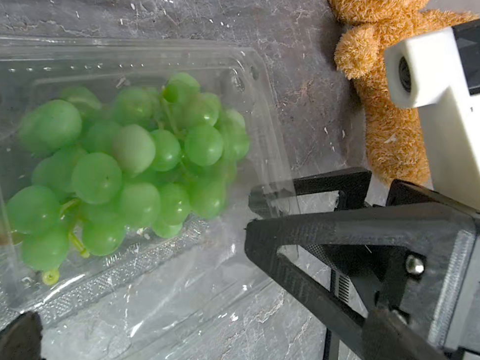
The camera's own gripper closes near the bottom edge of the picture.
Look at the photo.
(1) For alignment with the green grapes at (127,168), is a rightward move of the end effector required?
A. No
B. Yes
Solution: A. No
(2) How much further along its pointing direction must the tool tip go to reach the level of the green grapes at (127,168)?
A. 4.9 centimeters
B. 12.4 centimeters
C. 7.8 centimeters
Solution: A. 4.9 centimeters
